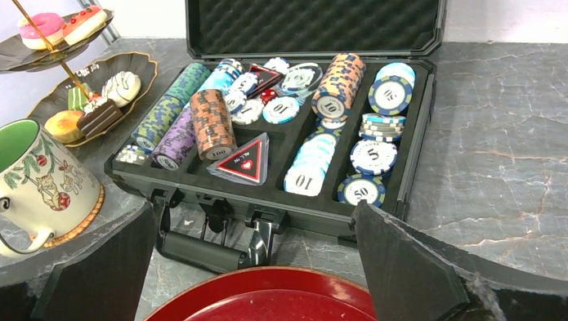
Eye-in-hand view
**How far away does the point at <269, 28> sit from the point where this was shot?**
46.7 centimetres

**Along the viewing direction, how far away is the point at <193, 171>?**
36.6 centimetres

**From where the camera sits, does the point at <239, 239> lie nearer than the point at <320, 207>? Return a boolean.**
false

